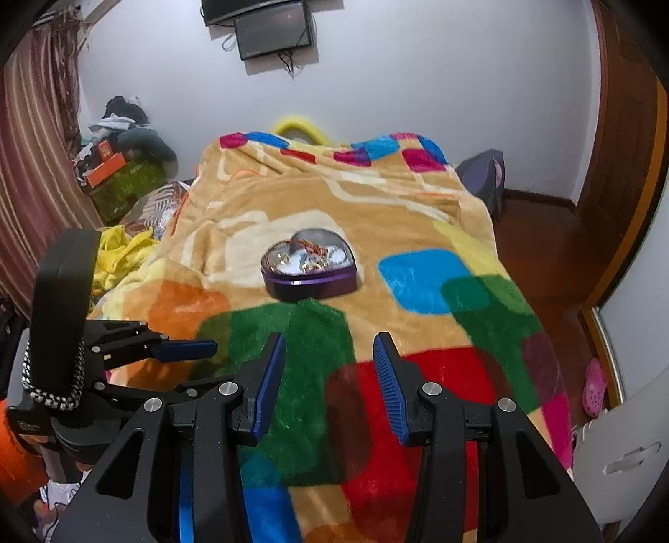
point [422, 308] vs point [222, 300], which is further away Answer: point [222, 300]
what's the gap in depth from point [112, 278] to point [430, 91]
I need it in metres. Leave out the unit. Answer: 0.53
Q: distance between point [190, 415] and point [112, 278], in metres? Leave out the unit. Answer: 0.68
